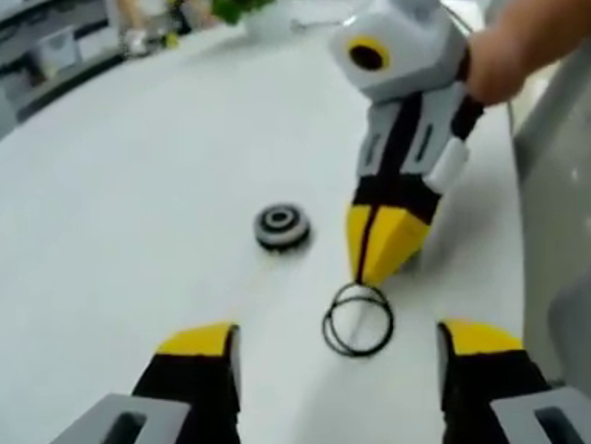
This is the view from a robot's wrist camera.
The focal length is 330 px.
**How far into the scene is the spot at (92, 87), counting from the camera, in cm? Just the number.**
81.7

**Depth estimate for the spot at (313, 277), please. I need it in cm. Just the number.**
22.8

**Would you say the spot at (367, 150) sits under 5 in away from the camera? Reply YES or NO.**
NO.

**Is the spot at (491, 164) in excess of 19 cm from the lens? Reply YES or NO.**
YES.

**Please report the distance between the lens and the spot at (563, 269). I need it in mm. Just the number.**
194

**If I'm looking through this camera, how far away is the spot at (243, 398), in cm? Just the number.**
17.0

